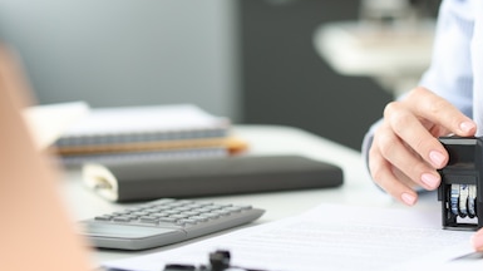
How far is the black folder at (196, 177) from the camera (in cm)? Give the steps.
Opposite edges: (84, 184), (343, 171)
True span ≈ 21.3 cm
Span in pixels = √((343 − 84)² + (184 − 171)²) = 259 px
Focal length ≈ 1910 px
Depth = focal length × true span ÷ span in pixels = 1910 × 21.3 ÷ 259 = 157.1 cm
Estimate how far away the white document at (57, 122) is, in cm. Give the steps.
Opposite edges: (22, 112), (88, 112)
True span ≈ 6.1 cm
Span in pixels = 88 − 22 = 66 px
Depth = focal length × true span ÷ span in pixels = 1910 × 6.1 ÷ 66 = 176.5 cm
